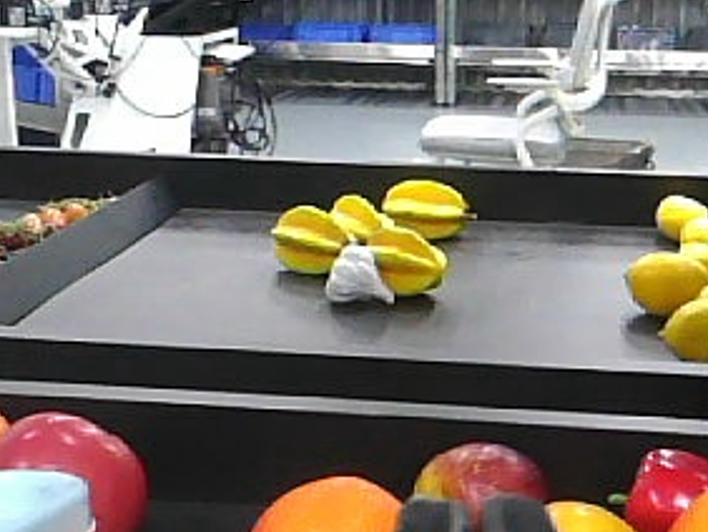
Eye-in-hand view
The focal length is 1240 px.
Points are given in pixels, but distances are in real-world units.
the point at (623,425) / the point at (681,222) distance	67.1 centimetres.
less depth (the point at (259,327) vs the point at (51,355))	The point at (51,355).
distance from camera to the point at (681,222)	138.3 centimetres.
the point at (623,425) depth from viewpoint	76.1 centimetres.
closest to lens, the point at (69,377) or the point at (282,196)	The point at (69,377).
